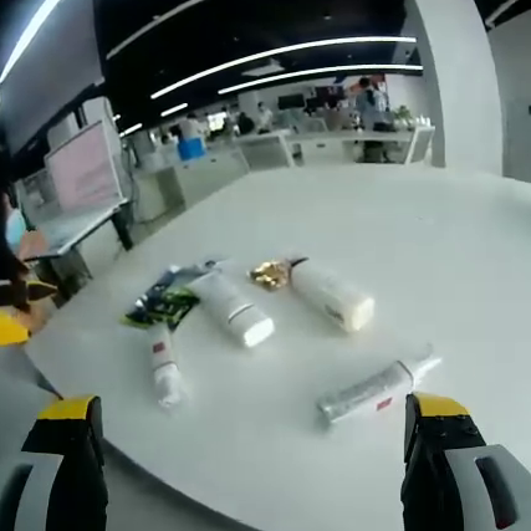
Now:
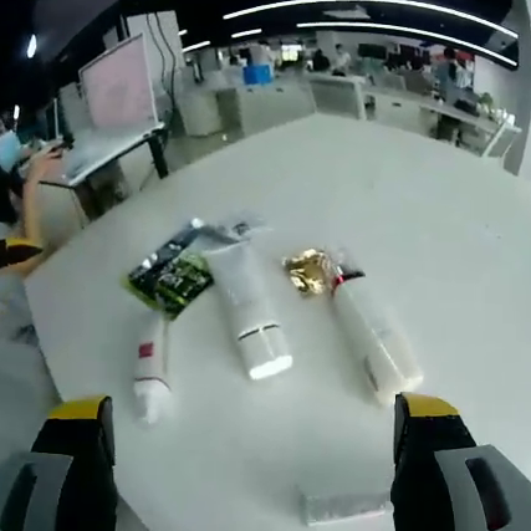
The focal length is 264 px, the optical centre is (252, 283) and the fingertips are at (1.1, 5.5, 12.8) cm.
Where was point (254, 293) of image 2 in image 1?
[231, 293]
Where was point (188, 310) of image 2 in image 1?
[182, 323]
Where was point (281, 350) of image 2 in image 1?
[263, 317]
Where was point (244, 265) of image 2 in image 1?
[218, 282]
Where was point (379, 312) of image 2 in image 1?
[326, 274]
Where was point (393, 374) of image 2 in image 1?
[348, 304]
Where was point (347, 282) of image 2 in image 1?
[297, 266]
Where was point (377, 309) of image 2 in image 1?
[324, 273]
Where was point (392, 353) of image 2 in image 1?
[342, 295]
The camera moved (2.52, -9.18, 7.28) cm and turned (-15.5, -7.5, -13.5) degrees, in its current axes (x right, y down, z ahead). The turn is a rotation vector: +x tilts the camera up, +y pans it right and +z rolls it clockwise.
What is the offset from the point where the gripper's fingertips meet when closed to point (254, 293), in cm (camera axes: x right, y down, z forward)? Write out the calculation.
Same point in image 1: (231, 293)
Lens distortion: small
Corrected for the turn = (231, 293) rotated by (15.5, 7.5, 13.5) degrees = (272, 220)
Shift in y = 220 - 293 = -73 px
Pixels from centre = 220 - 283 = -63 px
Depth = (focal length * move down - pixels from centre * move ahead) / shift = (264 * (-9.18) - (-63) * 7.28) / (-73) = (-2423.52 - (-458.64)) / (-73) = -1964.88 / (-73) = 26.9 cm
Right of the camera = (x - centre x) * depth / focal length = (254 - 252) * 26.9 / 264 = 0.2 cm
Down from the camera = (y - centre y) * depth / focal length = (293 - 283) * 26.9 / 264 = 1.0 cm
Offset = (right, down, depth) - fingertips = (0.2, 1.0, 26.9) - (1.1, 5.5, 12.8) = (-0.9, -4.5, 14.1) cm
Between the fingers? no
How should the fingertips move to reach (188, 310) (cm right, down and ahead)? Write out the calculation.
Same point in image 1: (182, 323)
Lens distortion: small
Corrected for the turn = (182, 323) rotated by (15.5, 7.5, 13.5) degrees = (219, 238)
Shift in y = 238 - 310 = -72 px
Pixels from centre = 238 - 283 = -45 px
Depth = (focal length * move down - pixels from centre * move ahead) / shift = (264 * (-9.18) - (-45) * 7.28) / (-72) = (-2423.52 - (-327.6)) / (-72) = -2095.92 / (-72) = 29.1 cm
Right of the camera: about -7.2 cm
Down from the camera: about 3.0 cm
Offset = (right, down, depth) - fingertips = (-7.2, 3.0, 29.1) - (1.1, 5.5, 12.8) = (-8.3, -2.5, 16.3) cm
Between the fingers? no
